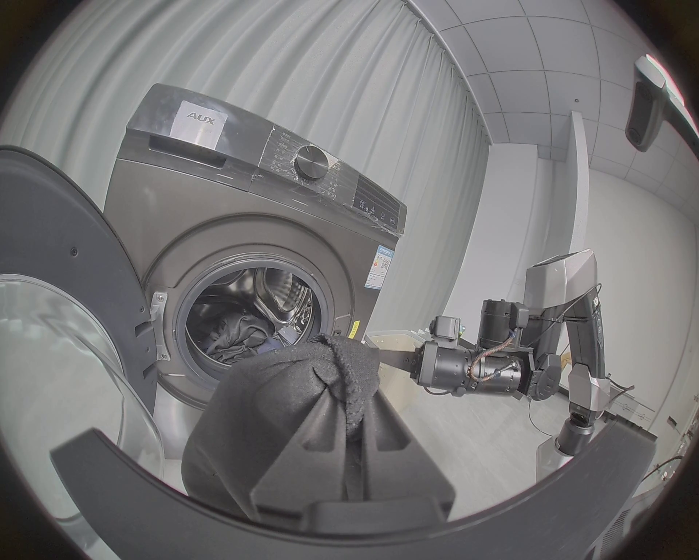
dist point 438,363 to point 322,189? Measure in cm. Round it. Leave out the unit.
33
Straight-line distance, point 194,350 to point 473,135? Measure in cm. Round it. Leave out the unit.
295
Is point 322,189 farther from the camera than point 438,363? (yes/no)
yes
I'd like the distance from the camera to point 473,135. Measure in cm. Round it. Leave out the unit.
166
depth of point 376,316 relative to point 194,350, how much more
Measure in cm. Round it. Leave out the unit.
116
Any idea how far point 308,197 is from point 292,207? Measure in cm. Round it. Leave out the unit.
3
